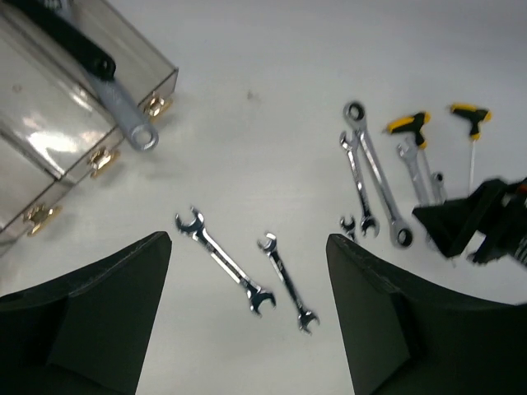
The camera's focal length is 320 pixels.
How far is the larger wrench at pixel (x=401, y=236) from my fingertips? 39.7 cm in a straight line.
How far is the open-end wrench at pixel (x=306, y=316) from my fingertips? 31.9 cm in a straight line.
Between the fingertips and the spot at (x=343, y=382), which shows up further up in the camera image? The fingertips are further up in the camera image.
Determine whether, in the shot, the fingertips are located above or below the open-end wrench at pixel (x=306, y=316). The fingertips appear above the open-end wrench at pixel (x=306, y=316) in the shot.
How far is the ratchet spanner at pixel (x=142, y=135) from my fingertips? 19.4 cm in a straight line.
